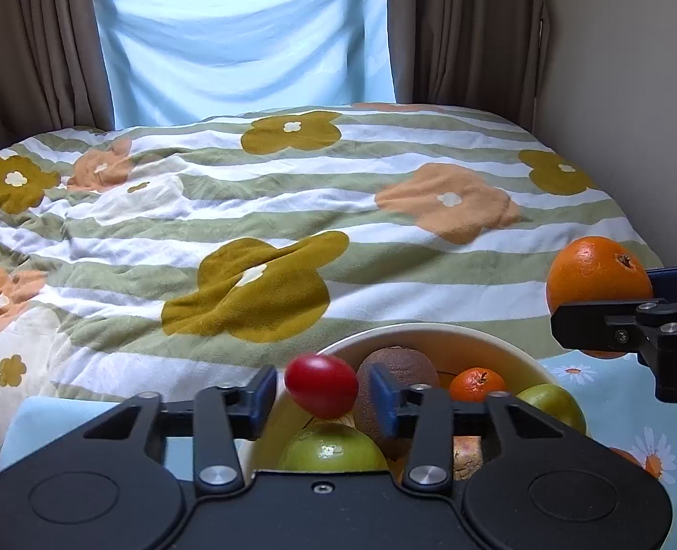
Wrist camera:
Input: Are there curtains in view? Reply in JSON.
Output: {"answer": "yes"}
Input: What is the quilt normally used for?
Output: It is used to keep someone warm in bed.
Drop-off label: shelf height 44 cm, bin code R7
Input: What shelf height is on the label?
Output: The shelf height on the label is 44 cm.
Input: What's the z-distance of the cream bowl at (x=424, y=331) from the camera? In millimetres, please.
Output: 208
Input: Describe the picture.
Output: A black gripper is in front of a cream bowl of fruit, with a bed covered in a striped floral quilt behind it and another gripper at the right by an orange.
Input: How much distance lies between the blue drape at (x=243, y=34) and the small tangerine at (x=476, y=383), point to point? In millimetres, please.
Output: 1355
